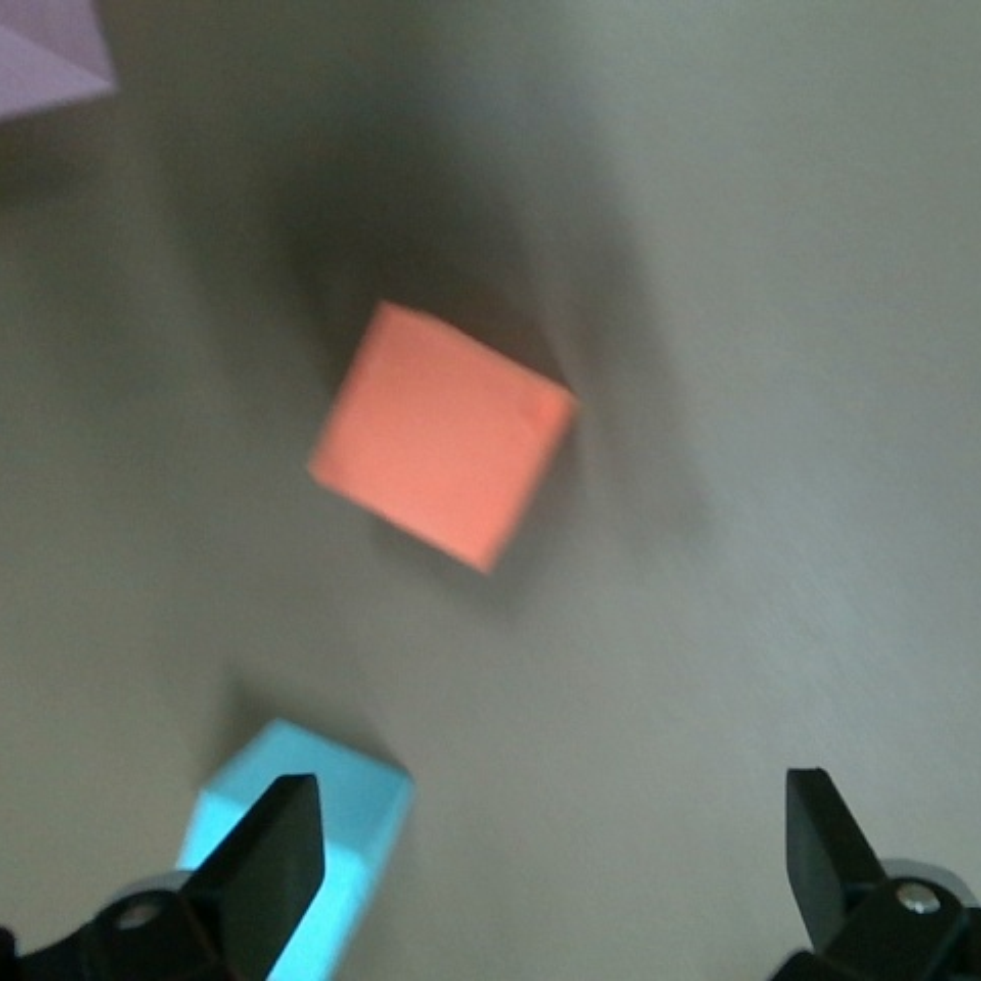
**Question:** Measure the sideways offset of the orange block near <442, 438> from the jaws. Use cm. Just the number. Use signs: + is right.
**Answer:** -4.0

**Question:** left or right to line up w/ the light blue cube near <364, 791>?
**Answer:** left

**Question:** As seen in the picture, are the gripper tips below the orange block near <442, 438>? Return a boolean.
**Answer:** True

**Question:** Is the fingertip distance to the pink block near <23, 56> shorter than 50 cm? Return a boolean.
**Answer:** True

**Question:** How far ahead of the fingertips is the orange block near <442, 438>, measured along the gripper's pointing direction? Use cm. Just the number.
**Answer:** 9.2

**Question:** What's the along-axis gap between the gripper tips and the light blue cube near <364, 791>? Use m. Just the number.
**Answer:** 0.132

